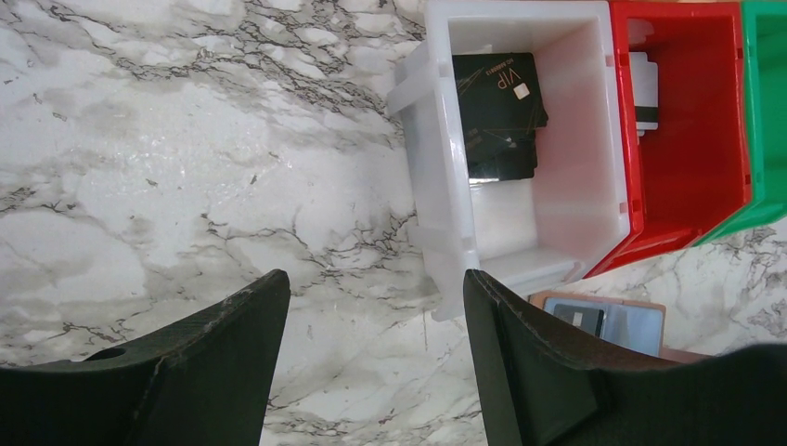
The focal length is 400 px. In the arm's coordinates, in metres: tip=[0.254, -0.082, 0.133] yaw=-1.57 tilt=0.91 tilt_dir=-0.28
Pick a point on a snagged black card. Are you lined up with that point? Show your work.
Snagged black card: pixel (501, 104)
Where the gripper would land if lowered straight down: (321, 254)
Error right in the picture ≈ 0.116 m
Error up in the picture ≈ 0.100 m
Picture right, in the arm's axes = (cos(yaw), sin(yaw)) = (cos(-1.57), sin(-1.57)) = (0.001, -1.000)
Picture up, in the arm's axes = (-sin(yaw), cos(yaw)) = (1.000, 0.001)
Move = error right × picture right + error up × picture up = 0.116 × (0.001, -1.000) + 0.100 × (1.000, 0.001) = (0.100, -0.116) m
Target = tip + move = (0.254, -0.082) + (0.100, -0.116) = (0.354, -0.198) m
Length of the move = √(0.100² + (-0.116)²) = 0.153 m
Lined up (within 0.02 m)? 0.153 ≥ 0.02, so no
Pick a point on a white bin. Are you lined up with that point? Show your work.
White bin: pixel (531, 229)
Where the gripper would land if lowered straight down: (321, 254)
Error right in the picture ≈ 0.164 m
Error up in the picture ≈ 0.015 m
Picture right, in the arm's axes = (cos(yaw), sin(yaw)) = (cos(-1.57), sin(-1.57)) = (0.001, -1.000)
Picture up, in the arm's axes = (-sin(yaw), cos(yaw)) = (1.000, 0.001)
Move = error right × picture right + error up × picture up = 0.164 × (0.001, -1.000) + 0.015 × (1.000, 0.001) = (0.015, -0.164) m
Target = tip + move = (0.254, -0.082) + (0.015, -0.164) = (0.269, -0.246) m
Length of the move = √(0.015² + (-0.164)²) = 0.165 m
Lined up (within 0.02 m)? 0.165 ≥ 0.02, so no
